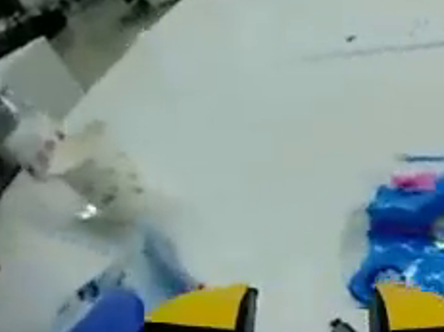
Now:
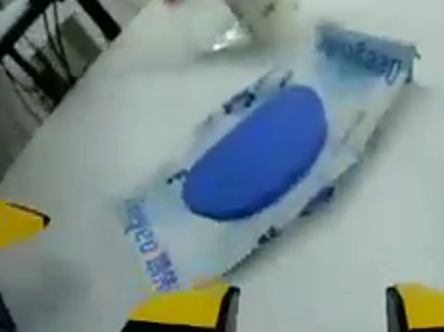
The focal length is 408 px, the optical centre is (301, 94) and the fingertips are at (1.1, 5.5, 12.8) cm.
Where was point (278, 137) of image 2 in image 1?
out of view
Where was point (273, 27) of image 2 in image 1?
[119, 213]
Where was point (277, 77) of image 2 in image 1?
[115, 275]
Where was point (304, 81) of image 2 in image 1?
[135, 284]
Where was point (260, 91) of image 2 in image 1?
[102, 284]
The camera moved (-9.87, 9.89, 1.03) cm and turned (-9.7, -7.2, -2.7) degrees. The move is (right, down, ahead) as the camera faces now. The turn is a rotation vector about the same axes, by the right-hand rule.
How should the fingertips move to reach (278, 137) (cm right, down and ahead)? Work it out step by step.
In image 1: out of view, so can't triangulate
Depth by eye ~ 25.4 cm
Right of the camera = (x - centre x) * depth / focal length = (278 - 301) * 25.4 / 408 = -1.4 cm
Down from the camera = (y - centre y) * depth / focal length = (137 - 94) * 25.4 / 408 = 2.7 cm
From the fingertips = (right, down, depth) - fingertips = (-1.4, 2.7, 25.4) - (1.1, 5.5, 12.8) = (-2.5, -2.8, 12.6) cm
Between the fingers? no
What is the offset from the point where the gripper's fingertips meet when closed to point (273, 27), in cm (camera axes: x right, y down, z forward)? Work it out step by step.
In image 1: (119, 213)
Lens distortion: too large to triangulate
Depth by eye ~ 34.6 cm
Right of the camera = (x - centre x) * depth / focal length = (273 - 301) * 34.6 / 408 = -2.4 cm
Down from the camera = (y - centre y) * depth / focal length = (27 - 94) * 34.6 / 408 = -5.7 cm
From the fingertips = (right, down, depth) - fingertips = (-2.4, -5.7, 34.6) - (1.1, 5.5, 12.8) = (-3.5, -11.2, 21.8) cm
Between the fingers? no
